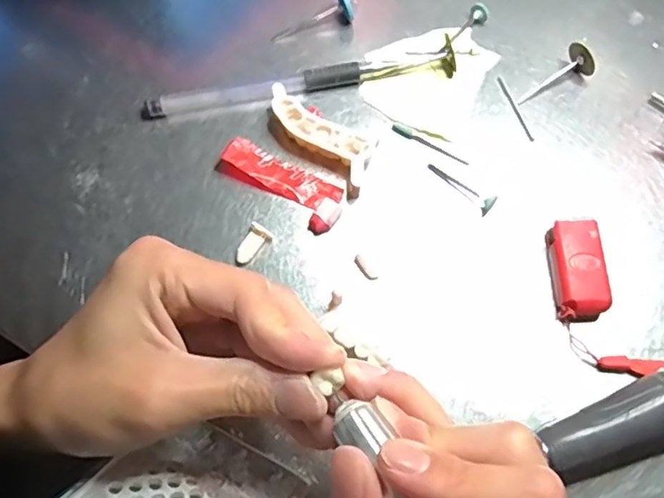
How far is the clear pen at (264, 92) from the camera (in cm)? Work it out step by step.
Edge pixels: (141, 109), (359, 71)
Physical size across the line of sight ≈ 11.7 cm
Apparent size = sqrt((359 - 141)^2 + (109 - 71)^2) = 221 px
Focal length ≈ 570 px
Depth = focal length * physical size / apparent size = 570 * 11.7 / 221 = 30.2 cm
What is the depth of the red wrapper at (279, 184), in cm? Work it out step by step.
Edge pixels: (227, 145), (339, 218)
Physical size across the line of sight ≈ 6.6 cm
Apparent size = sqrt((339 - 227)^2 + (218 - 145)^2) = 134 px
Depth = focal length * physical size / apparent size = 570 * 6.6 / 134 = 28.1 cm
